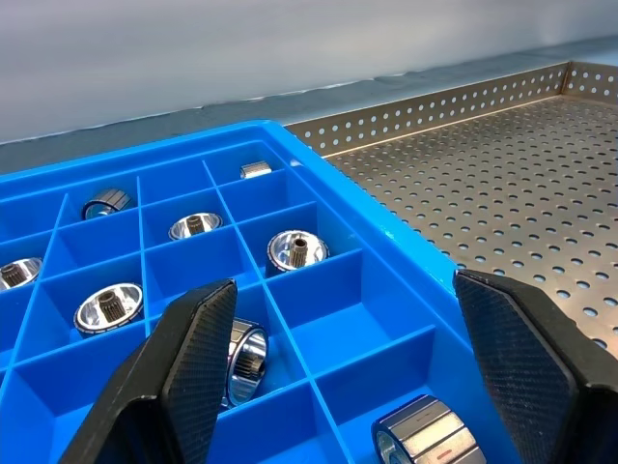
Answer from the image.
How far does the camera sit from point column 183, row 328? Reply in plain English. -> Roughly 3.0 inches from the viewpoint.
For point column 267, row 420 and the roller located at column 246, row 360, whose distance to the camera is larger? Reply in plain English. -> The roller located at column 246, row 360.
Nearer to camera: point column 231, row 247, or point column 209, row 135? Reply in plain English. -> Point column 231, row 247 is the nearer one.
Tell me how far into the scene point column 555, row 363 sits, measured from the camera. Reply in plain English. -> 2.5 inches, roughly.
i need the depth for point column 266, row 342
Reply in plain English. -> I'd say 6.6 inches.
